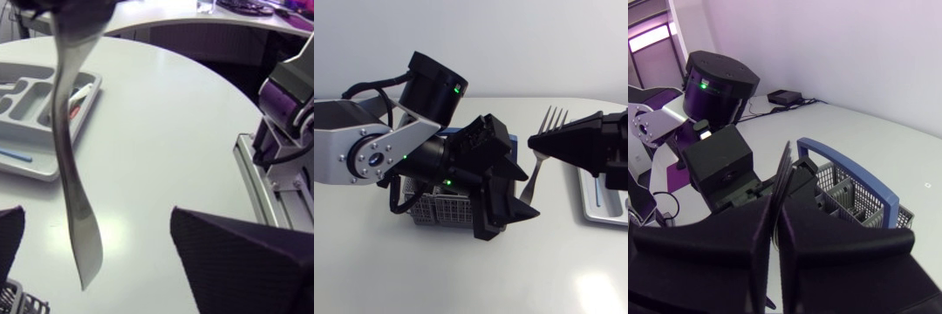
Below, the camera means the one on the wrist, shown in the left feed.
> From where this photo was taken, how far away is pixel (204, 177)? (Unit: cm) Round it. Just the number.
41
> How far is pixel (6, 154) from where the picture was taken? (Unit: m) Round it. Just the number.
0.39
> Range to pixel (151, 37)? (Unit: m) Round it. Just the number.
2.04
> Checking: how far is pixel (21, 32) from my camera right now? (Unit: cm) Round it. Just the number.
121
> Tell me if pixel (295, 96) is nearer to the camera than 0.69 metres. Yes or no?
yes
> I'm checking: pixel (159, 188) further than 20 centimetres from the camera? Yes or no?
yes
